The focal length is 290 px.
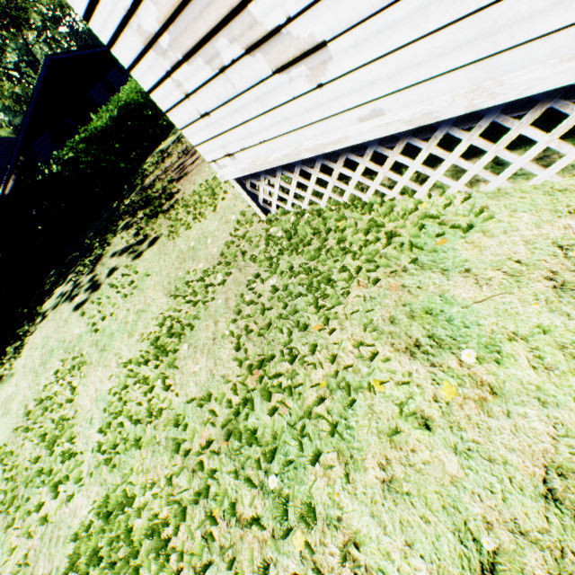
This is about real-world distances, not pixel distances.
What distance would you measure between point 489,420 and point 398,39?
2.37m

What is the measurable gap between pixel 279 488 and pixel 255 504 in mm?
261

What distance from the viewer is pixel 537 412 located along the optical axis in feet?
5.01

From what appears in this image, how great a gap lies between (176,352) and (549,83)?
401 cm

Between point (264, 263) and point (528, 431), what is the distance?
2887 millimetres

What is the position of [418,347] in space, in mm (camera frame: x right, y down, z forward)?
(930, 425, 2045)

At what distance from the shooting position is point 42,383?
5238 mm

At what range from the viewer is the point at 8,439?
470 cm

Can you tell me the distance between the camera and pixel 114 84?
1934cm

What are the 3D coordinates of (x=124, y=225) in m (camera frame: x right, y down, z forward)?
(-4.83, -1.82, 8.51)

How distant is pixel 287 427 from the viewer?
7.08 feet

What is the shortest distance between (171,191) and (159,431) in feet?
21.7

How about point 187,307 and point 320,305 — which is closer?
point 320,305

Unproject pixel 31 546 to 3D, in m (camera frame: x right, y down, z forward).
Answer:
(-2.88, 2.92, 3.24)

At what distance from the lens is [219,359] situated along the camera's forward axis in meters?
3.06

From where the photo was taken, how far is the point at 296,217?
12.6 feet

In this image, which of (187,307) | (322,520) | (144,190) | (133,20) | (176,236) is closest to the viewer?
(322,520)

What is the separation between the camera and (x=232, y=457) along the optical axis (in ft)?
7.41

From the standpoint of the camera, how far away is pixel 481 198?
8.23ft

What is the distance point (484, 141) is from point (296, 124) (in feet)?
5.13

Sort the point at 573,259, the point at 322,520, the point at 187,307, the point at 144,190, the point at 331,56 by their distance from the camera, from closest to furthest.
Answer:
the point at 322,520 < the point at 573,259 < the point at 331,56 < the point at 187,307 < the point at 144,190

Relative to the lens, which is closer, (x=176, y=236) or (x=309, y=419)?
(x=309, y=419)

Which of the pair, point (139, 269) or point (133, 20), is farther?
point (139, 269)
